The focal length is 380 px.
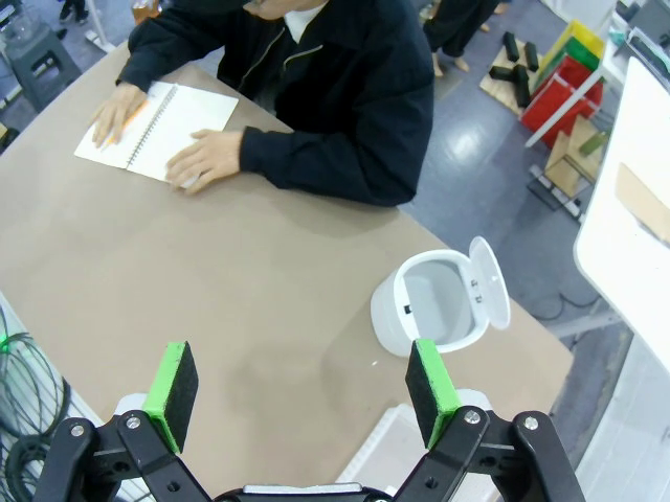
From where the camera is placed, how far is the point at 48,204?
568 millimetres

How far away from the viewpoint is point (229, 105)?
2.210 feet

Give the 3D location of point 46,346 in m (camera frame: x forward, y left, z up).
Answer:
(0.501, 0.490, -0.146)

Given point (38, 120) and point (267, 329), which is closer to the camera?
point (267, 329)

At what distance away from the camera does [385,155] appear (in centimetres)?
56.5

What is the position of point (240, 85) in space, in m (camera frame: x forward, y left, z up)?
(0.753, 0.208, 0.382)

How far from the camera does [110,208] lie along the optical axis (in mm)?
585

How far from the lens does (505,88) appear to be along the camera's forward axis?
2.015m

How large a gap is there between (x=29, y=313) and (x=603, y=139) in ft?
6.820

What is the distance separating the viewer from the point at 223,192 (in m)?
0.622

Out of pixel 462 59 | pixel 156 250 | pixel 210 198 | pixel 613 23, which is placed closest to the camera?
pixel 156 250

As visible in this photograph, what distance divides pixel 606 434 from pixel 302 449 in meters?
1.661

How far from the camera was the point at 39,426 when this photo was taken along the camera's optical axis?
568 millimetres

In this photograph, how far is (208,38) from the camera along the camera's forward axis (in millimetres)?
676

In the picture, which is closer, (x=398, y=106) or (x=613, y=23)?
(x=398, y=106)

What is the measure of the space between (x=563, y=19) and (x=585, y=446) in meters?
3.424

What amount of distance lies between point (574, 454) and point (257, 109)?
196.6cm

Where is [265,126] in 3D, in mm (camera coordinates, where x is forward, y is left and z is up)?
(671, 131, 250)

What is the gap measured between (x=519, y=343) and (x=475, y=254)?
27.8 cm

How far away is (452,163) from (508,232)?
0.439 metres

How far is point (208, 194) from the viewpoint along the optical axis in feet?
2.026

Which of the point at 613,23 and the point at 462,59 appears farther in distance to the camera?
the point at 462,59

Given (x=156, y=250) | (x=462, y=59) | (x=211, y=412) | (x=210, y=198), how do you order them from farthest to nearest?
(x=462, y=59) > (x=210, y=198) > (x=156, y=250) > (x=211, y=412)
